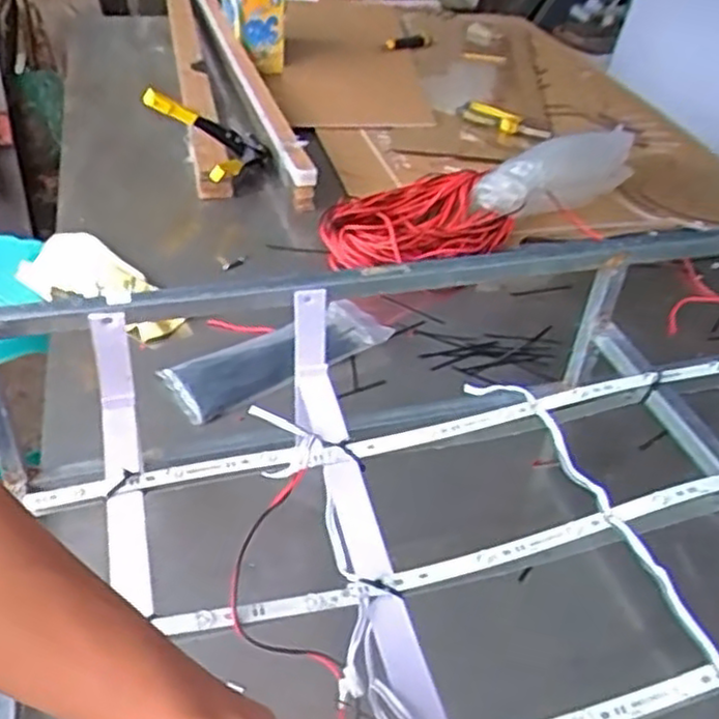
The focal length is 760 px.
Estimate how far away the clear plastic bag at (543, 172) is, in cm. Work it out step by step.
Endpoints: (471, 195), (630, 167)
Actual span: about 24.3 cm
Apparent span = sqrt((630 - 471)^2 + (195 - 167)^2) = 161 px
Distance from the camera = focal length * actual span / apparent span = 760 * 24.3 / 161 = 114.7 cm
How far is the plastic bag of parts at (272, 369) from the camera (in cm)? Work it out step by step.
Endpoints: (182, 411), (393, 328)
Actual span: about 26.7 cm
Apparent span = sqrt((393 - 182)^2 + (411 - 328)^2) = 227 px
Distance from the camera = focal length * actual span / apparent span = 760 * 26.7 / 227 = 89.4 cm
